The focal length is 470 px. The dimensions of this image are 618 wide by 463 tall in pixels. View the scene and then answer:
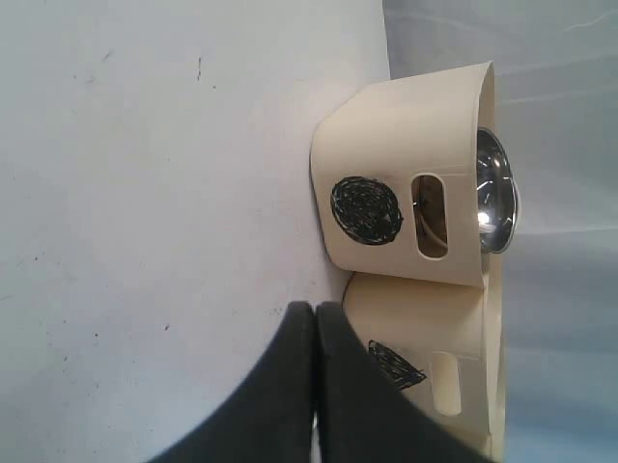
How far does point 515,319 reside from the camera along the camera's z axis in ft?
2.753

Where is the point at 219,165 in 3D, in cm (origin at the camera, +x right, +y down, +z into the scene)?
(-5.6, -2.8, 30.1)

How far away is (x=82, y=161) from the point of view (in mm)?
209

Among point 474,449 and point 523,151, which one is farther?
point 523,151

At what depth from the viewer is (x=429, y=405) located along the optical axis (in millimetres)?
476

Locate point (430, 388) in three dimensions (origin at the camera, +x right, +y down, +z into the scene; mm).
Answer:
(118, 173, 465)

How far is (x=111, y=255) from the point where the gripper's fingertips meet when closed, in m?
0.139

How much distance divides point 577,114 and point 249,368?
1.945 ft

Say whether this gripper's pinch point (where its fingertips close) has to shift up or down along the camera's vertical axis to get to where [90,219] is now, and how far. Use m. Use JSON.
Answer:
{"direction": "up", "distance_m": 0.028}

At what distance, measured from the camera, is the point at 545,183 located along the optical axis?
0.727 meters

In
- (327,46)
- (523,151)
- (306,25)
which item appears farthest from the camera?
(523,151)

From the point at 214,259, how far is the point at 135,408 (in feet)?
0.304

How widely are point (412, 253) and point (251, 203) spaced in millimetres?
153

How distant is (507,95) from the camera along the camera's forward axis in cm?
70.2

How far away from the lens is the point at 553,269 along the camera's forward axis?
2.540ft

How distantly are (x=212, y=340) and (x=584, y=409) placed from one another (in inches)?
32.78

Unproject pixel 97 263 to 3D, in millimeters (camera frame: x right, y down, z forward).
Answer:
(-95, 24, 215)

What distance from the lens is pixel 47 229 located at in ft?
0.635

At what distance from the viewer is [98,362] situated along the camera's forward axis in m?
0.216

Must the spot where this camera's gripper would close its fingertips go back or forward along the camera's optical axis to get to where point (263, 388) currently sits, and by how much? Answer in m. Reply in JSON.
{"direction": "back", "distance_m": 0.041}

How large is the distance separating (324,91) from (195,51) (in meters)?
0.199

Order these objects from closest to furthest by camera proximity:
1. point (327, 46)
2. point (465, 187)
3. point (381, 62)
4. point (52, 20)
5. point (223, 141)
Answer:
1. point (52, 20)
2. point (223, 141)
3. point (465, 187)
4. point (327, 46)
5. point (381, 62)

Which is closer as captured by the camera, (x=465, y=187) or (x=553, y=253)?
(x=465, y=187)

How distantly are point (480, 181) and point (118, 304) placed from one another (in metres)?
0.340

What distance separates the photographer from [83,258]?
0.685ft

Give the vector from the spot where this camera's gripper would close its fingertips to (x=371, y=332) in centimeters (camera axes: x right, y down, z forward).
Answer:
(6.1, 8.9, 35.0)
